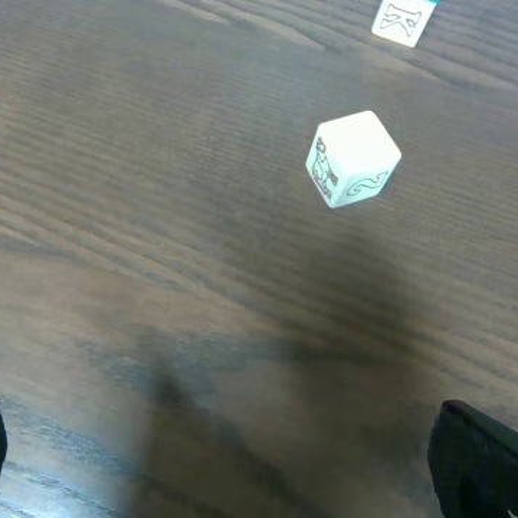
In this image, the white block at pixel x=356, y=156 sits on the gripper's right.
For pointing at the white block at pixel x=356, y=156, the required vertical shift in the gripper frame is up.
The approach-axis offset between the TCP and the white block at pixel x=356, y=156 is 0.136 meters.
